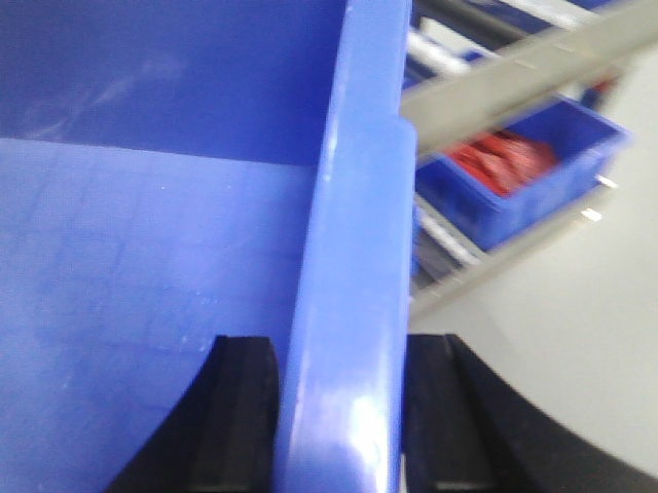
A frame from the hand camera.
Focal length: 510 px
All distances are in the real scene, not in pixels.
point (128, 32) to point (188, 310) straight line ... 6 inches.
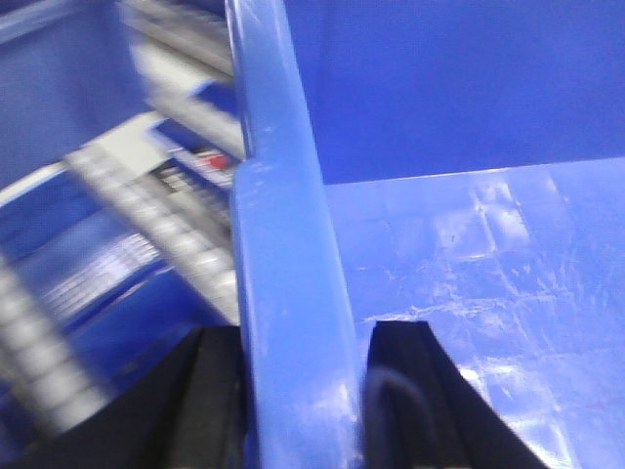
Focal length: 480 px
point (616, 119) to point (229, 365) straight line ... 12 inches.
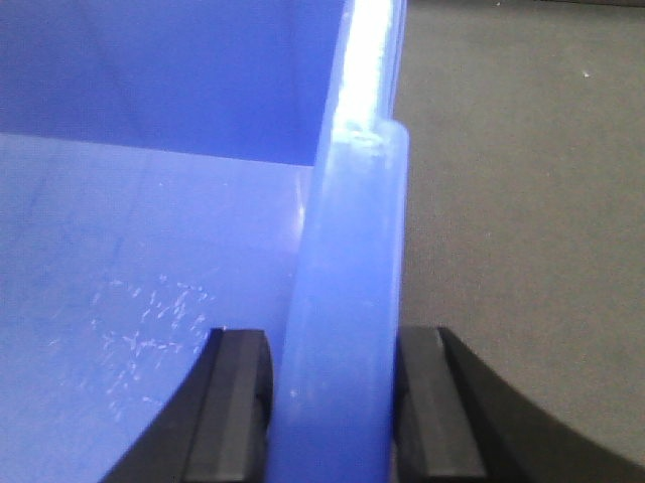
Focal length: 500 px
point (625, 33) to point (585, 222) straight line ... 18 inches.
